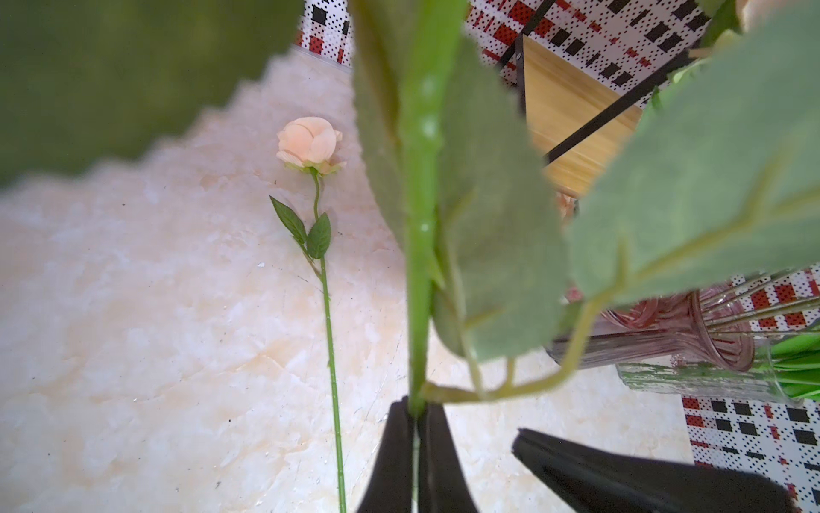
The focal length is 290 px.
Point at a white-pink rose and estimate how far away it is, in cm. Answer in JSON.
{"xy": [308, 137], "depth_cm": 35.6}
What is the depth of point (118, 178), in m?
0.305
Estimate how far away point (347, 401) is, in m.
0.333
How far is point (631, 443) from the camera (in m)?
0.485
